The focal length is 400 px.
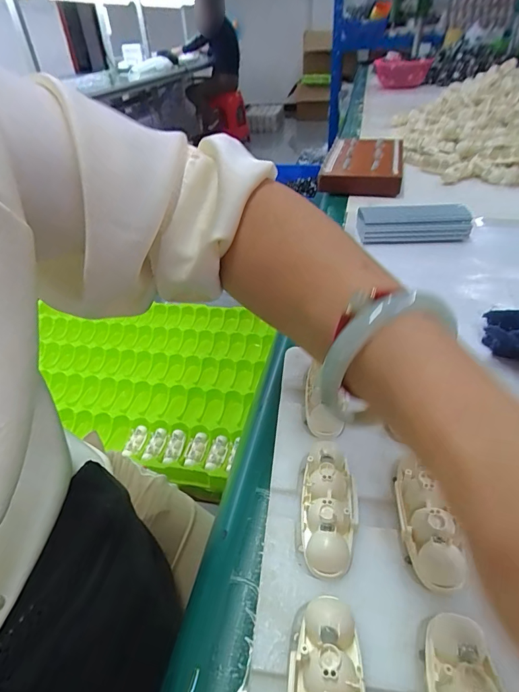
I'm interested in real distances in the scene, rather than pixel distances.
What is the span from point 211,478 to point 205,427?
0.09m

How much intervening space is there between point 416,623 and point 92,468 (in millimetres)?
242

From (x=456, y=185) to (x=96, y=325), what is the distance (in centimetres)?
69.9

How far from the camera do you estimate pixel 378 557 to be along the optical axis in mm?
176

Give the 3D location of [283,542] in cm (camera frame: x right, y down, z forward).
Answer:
(1.1, 8.8, 18.1)

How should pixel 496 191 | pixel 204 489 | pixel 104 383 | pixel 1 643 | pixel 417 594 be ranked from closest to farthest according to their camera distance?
pixel 417 594 → pixel 1 643 → pixel 204 489 → pixel 496 191 → pixel 104 383

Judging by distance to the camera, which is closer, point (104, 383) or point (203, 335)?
point (104, 383)

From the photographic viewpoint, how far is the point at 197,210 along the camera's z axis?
22.1cm

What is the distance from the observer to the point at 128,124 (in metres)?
0.21

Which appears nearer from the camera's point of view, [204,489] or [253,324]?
[204,489]

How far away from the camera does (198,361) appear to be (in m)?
0.73

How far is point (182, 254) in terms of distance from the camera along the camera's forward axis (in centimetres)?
22.2

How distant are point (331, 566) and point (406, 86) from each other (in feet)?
6.06

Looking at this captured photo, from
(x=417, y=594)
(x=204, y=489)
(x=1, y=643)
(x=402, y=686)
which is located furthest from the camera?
(x=204, y=489)

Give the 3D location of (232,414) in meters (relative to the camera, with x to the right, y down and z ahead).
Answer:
(-0.044, 0.111, 0.652)

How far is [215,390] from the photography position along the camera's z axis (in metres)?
0.66

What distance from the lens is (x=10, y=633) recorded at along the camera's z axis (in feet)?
0.66

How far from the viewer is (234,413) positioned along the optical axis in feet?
2.14

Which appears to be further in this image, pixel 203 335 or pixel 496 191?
pixel 203 335

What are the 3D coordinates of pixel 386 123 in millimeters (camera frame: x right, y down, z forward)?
(332, -582, 1054)

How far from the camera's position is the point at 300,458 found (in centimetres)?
21.8

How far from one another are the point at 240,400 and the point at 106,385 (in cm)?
23.7

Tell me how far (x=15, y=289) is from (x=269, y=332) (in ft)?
1.96
